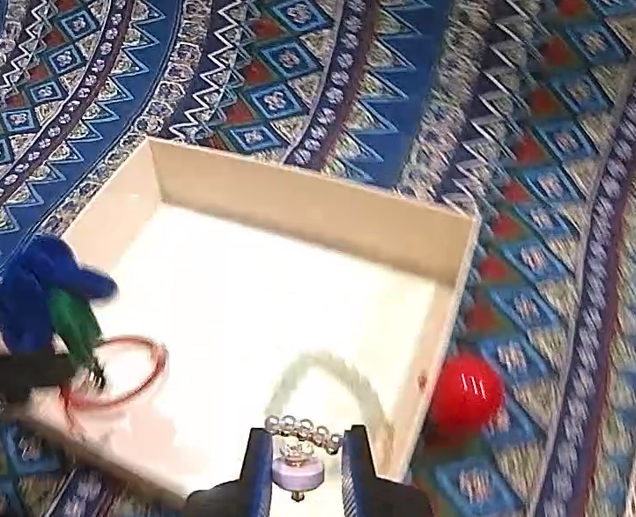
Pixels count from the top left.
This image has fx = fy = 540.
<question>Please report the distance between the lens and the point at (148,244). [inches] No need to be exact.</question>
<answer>About 13 in.</answer>
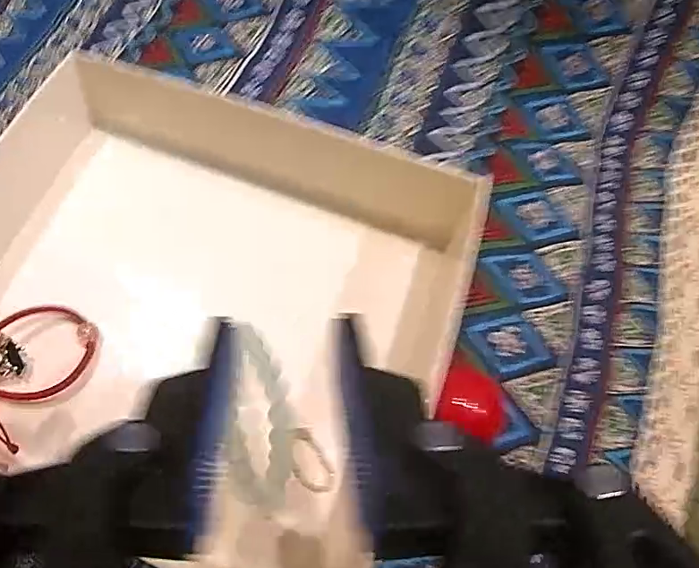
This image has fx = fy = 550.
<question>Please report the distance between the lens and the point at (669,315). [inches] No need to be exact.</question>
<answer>About 10 in.</answer>
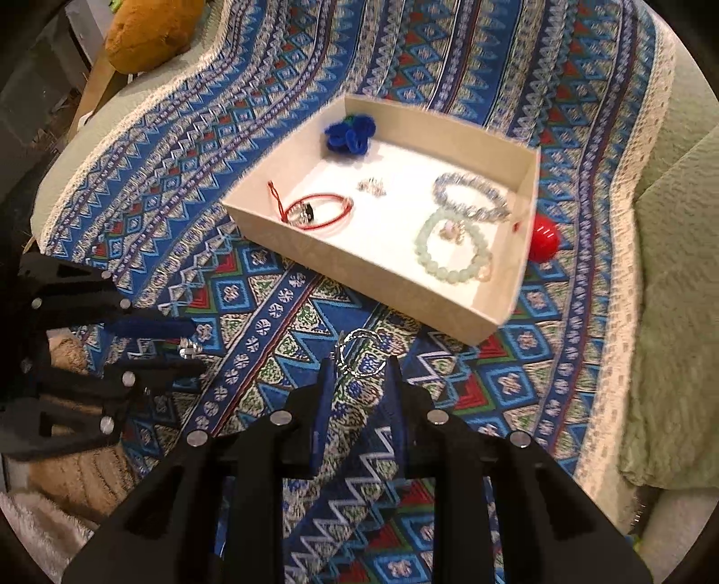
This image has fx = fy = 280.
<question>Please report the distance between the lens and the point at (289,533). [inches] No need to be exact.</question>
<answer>About 5 in.</answer>
